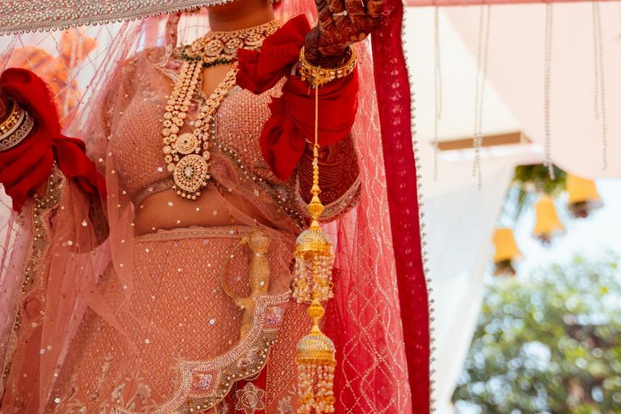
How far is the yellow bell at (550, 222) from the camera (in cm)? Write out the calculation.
Edge pixels: (547, 195), (547, 243)
True span: about 35.4 cm
Apparent span = 243 - 195 = 48 px
Focal length: about 1050 px
Depth = focal length * true span / apparent span = 1050 * 35.4 / 48 = 774.4 cm
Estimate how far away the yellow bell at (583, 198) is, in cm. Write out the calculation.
Edge pixels: (583, 177), (583, 218)
True span: about 29.0 cm
Apparent span = 218 - 177 = 41 px
Depth = focal length * true span / apparent span = 1050 * 29.0 / 41 = 742.7 cm
